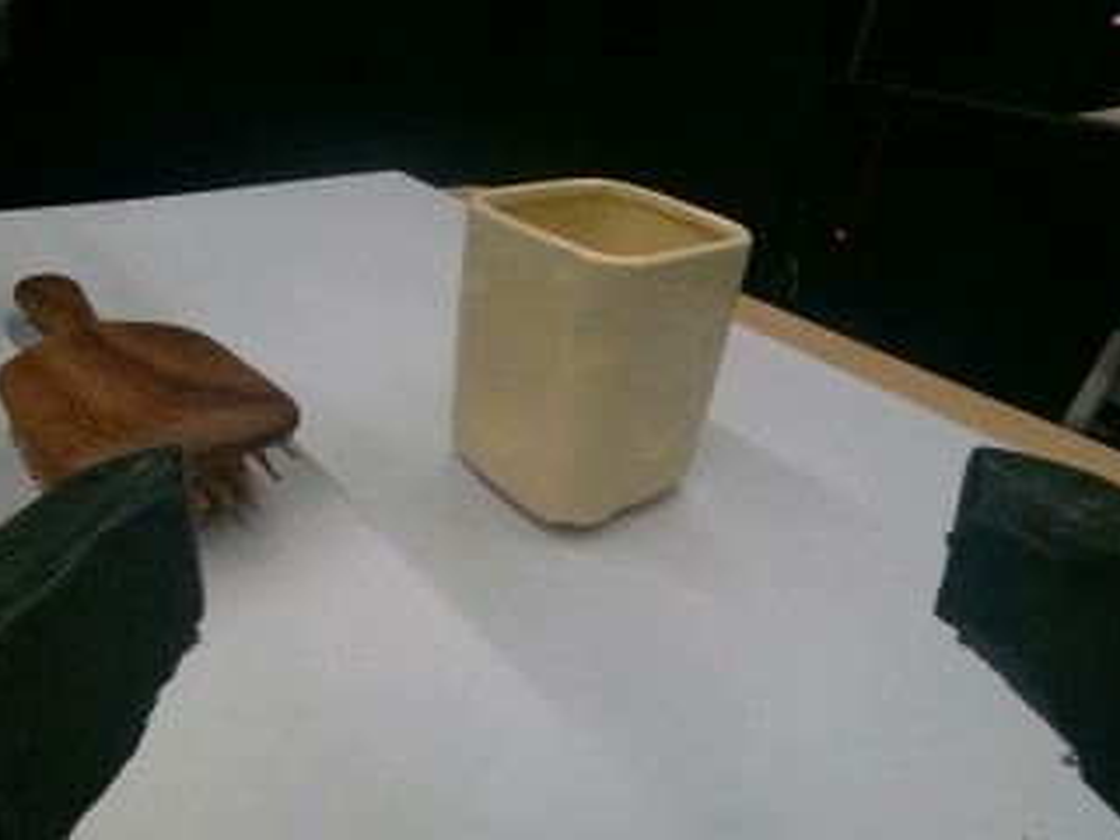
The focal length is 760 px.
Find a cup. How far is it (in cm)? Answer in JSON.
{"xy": [603, 267], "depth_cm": 22.6}
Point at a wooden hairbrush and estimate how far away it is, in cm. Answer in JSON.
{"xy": [124, 386], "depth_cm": 25.5}
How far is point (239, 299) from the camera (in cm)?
43.9
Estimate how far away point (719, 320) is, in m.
0.266
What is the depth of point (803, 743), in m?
0.215
